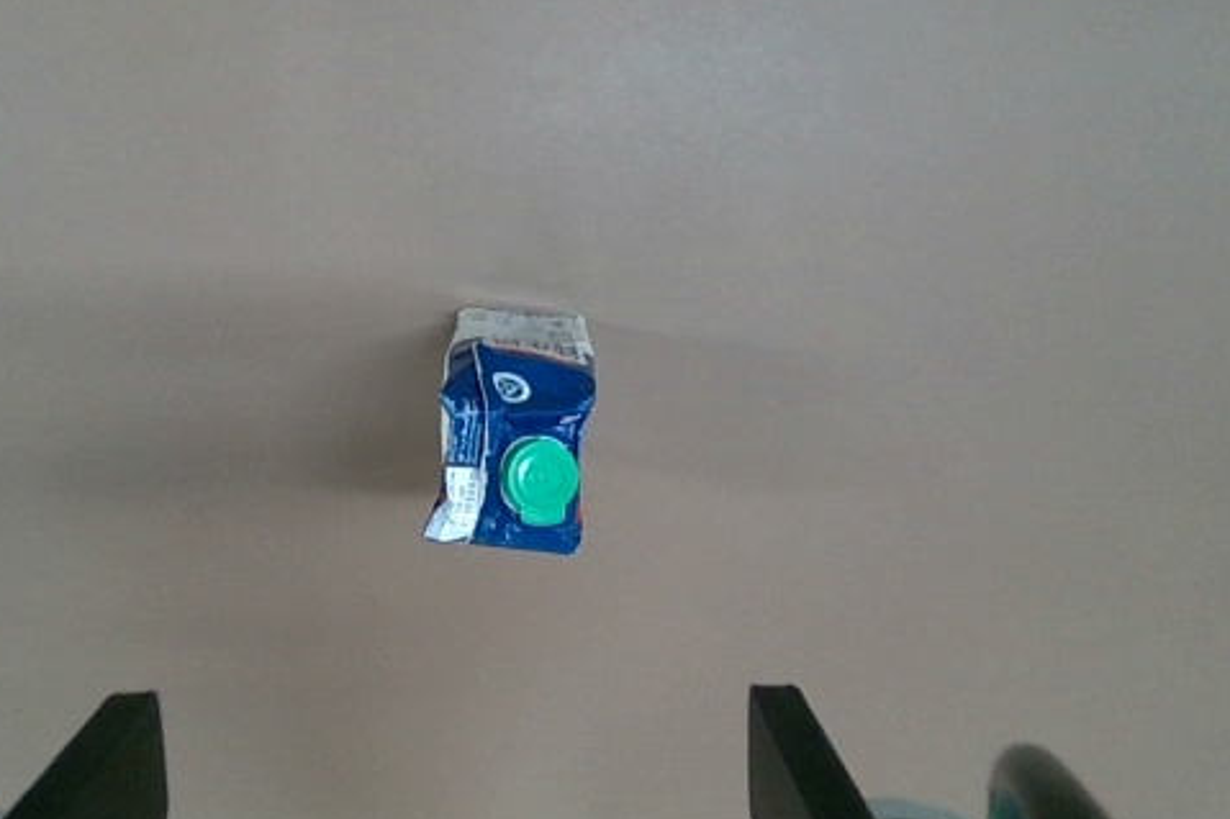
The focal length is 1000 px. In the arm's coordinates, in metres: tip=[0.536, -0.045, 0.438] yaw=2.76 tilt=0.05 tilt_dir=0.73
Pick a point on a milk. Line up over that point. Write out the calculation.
Milk: pixel (517, 463)
Spot straight below the gripper: (504, 386)
Offset right in the image ≈ 0.006 m
Offset up in the image ≈ -0.029 m
Image right, in the arm's axes = (cos(yaw), sin(yaw)) = (cos(2.76), sin(2.76)) = (-0.928, 0.372)
Image up, in the arm's axes = (-sin(yaw), cos(yaw)) = (-0.372, -0.928)
Move = offset right · image right + offset up · image up = 0.006 · (-0.928, 0.372) + (-0.029) · (-0.372, -0.928) = (0.005, 0.029) m
Target = tip + move = (0.536, -0.045) + (0.005, 0.029) = (0.541, -0.016) m
Length of the move = √(0.005² + 0.029²) = 0.029 m
Lined up before moving (within 0.02 m)? 0.029 ≥ 0.02, so no
